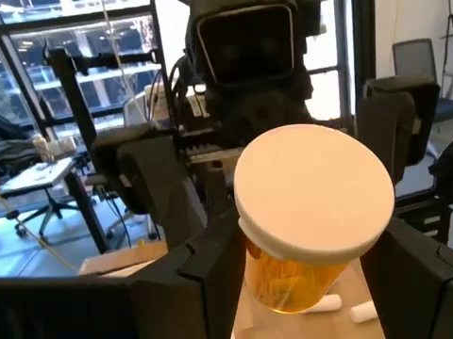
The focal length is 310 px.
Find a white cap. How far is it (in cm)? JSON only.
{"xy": [315, 189], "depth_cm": 8.6}
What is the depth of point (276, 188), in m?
0.084
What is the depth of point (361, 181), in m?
0.089
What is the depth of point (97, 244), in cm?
219.4
